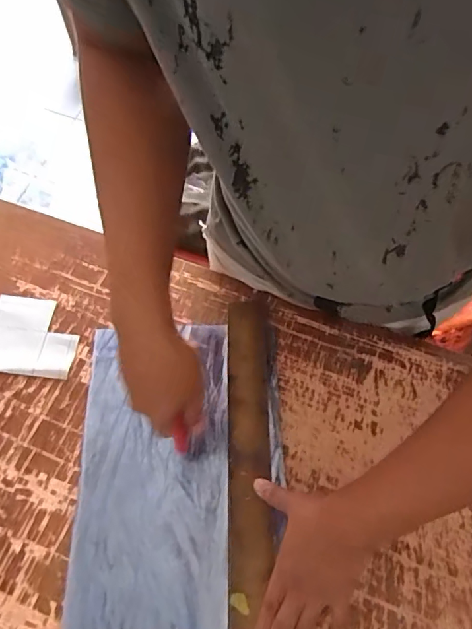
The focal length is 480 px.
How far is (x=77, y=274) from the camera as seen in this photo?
0.69 metres

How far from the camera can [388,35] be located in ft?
0.71

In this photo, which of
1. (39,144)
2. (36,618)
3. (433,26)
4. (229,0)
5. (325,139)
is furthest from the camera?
(39,144)

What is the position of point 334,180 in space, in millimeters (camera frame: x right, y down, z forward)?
(65, -86, 312)

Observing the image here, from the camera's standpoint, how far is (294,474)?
1.765 feet

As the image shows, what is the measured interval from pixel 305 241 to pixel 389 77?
6.76 inches

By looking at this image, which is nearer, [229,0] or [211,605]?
[229,0]

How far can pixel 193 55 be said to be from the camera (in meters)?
0.29

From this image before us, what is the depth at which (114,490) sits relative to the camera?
54.1 centimetres

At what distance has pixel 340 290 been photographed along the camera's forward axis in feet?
1.47

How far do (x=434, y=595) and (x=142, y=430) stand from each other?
36.8 centimetres

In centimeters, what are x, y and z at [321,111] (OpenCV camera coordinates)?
(4.8, -11.1, 26.7)

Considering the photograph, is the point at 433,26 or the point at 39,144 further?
the point at 39,144

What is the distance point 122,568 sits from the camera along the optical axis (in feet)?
1.67

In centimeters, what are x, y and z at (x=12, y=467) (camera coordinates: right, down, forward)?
(-26.2, 18.2, 57.8)

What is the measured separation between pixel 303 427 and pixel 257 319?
0.16 metres

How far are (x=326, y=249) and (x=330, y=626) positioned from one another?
383 mm

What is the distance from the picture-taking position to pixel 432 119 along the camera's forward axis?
239mm

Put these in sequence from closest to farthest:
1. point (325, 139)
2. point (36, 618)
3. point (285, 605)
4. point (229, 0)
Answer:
point (229, 0) → point (325, 139) → point (285, 605) → point (36, 618)

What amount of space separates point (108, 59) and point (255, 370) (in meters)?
0.36

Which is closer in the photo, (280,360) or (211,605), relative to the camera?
(211,605)

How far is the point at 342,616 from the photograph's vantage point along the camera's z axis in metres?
0.43

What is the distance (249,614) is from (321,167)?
43.5 cm
